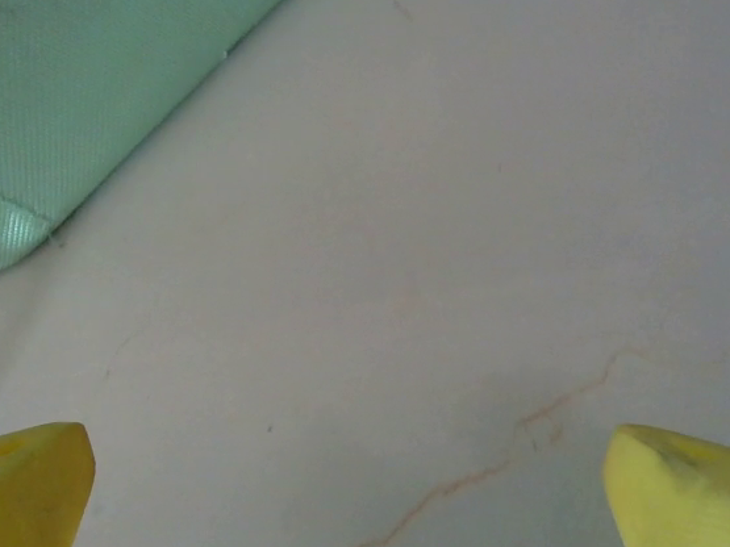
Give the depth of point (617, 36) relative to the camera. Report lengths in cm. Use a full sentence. The depth of point (617, 36) is 15.2 cm.
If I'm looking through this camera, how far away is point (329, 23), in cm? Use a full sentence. The depth of point (329, 23) is 18.0 cm.
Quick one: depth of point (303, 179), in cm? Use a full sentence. In camera coordinates, point (303, 179) has a depth of 16.6 cm.
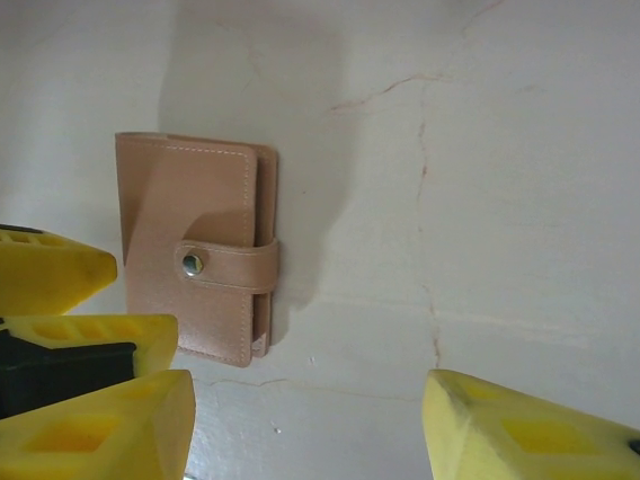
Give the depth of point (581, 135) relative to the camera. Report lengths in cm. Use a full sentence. The depth of point (581, 135) is 15.0 cm.
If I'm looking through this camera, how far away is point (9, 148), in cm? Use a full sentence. The depth of point (9, 148) is 24.8 cm.
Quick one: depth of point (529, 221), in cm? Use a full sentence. In camera coordinates, point (529, 221) has a depth of 16.3 cm.
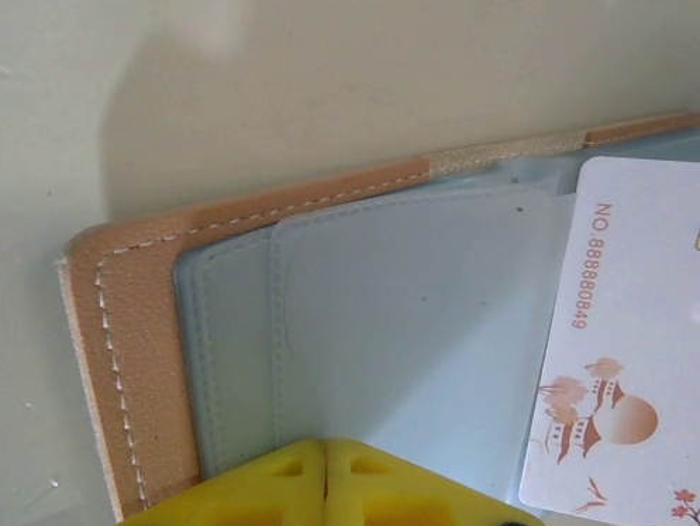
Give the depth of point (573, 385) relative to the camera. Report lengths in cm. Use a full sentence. The depth of point (573, 385) is 12.2 cm.
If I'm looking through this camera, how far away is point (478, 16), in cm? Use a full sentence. The depth of point (478, 16) is 9.2 cm.
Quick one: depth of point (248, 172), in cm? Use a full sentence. In camera coordinates, point (248, 172) has a depth of 7.6 cm.
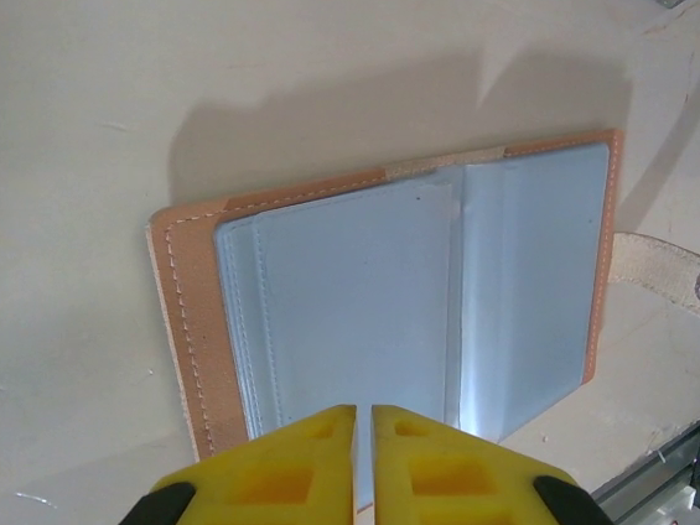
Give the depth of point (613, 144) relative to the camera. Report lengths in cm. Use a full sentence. The depth of point (613, 144) is 17.5 cm.
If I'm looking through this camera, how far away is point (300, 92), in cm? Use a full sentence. The depth of point (300, 92) is 10.9 cm.
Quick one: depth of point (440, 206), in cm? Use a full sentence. In camera coordinates, point (440, 206) has a depth of 13.3 cm.
